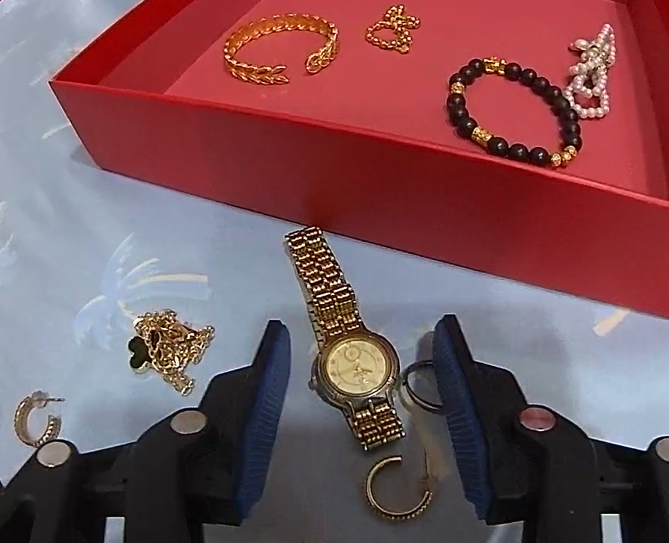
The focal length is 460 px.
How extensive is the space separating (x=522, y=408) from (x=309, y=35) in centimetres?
21.2

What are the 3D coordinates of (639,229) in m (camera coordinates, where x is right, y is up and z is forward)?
(0.076, 0.009, 0.097)

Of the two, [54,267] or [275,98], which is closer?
[54,267]

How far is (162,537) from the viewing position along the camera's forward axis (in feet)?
0.18

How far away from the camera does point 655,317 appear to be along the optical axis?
123mm

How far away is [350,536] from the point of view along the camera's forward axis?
0.10 metres

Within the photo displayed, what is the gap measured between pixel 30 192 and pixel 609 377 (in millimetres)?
242

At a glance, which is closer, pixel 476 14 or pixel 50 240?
pixel 50 240

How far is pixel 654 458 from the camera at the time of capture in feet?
0.21

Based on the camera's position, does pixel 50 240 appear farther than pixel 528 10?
No

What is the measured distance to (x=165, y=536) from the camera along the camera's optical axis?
0.06 meters

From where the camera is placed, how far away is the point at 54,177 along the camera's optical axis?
0.606 ft

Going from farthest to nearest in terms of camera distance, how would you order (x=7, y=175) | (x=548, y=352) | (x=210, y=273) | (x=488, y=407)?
(x=7, y=175), (x=210, y=273), (x=548, y=352), (x=488, y=407)

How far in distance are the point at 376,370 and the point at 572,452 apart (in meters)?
0.06

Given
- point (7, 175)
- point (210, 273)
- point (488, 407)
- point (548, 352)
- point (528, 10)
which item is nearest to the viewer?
point (488, 407)

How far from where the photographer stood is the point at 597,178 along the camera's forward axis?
0.508 ft

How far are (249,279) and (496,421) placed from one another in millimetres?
92

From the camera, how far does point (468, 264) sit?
0.14 meters

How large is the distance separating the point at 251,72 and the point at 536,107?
0.13m

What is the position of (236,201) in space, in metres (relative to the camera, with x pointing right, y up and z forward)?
(-0.035, 0.024, 0.159)

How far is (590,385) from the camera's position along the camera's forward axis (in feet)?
0.38

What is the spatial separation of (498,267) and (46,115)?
0.24 m

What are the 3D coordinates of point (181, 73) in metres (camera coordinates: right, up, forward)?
(-0.081, 0.100, 0.214)
